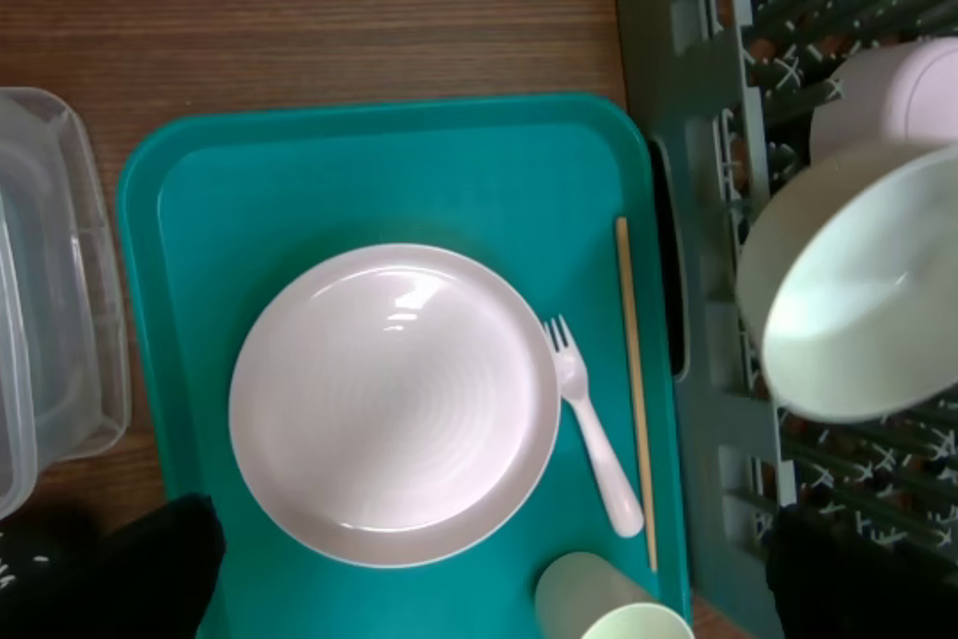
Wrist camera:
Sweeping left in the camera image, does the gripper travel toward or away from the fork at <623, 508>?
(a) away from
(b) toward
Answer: (a)
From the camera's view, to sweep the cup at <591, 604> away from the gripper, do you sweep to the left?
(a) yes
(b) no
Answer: (b)
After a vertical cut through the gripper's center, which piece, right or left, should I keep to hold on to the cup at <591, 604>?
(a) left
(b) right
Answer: (b)
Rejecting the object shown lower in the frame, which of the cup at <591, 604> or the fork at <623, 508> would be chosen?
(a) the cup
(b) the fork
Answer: (b)
